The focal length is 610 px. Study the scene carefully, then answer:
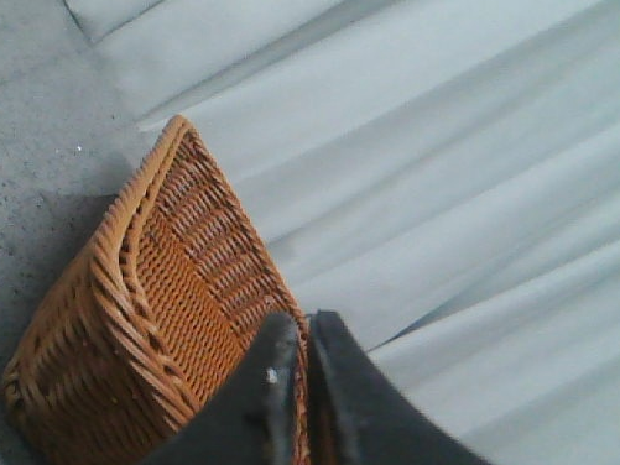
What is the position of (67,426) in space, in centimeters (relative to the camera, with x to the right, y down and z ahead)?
(-8.6, 6.9, 22.0)

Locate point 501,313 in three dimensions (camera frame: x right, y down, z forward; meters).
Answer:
(0.221, 0.093, 0.713)

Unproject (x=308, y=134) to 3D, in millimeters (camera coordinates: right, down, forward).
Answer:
(-1, -102, 626)

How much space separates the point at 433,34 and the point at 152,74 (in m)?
0.280

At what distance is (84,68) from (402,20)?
1.000 feet

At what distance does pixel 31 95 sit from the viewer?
38.0 centimetres

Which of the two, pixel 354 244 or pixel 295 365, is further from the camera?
pixel 354 244

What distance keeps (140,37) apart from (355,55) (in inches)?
8.27

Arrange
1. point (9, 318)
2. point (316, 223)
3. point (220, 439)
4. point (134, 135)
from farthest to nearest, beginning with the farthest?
point (316, 223) → point (134, 135) → point (9, 318) → point (220, 439)

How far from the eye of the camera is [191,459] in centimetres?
6.4

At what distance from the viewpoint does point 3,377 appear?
227mm

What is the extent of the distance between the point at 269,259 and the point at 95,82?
21.9 centimetres

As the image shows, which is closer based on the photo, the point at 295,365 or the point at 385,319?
the point at 295,365

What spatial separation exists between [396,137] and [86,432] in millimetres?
493

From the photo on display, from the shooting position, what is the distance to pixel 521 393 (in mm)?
763

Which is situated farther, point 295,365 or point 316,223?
point 316,223

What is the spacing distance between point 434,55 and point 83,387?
1.651ft

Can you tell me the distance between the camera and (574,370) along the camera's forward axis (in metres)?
0.758

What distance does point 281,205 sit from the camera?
26.01 inches

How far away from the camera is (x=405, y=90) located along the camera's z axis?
61.7 centimetres

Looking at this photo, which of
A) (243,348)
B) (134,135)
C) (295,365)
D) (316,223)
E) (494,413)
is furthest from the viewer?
(494,413)

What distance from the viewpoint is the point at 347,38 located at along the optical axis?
0.603m

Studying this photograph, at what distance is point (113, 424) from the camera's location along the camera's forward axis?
213 mm
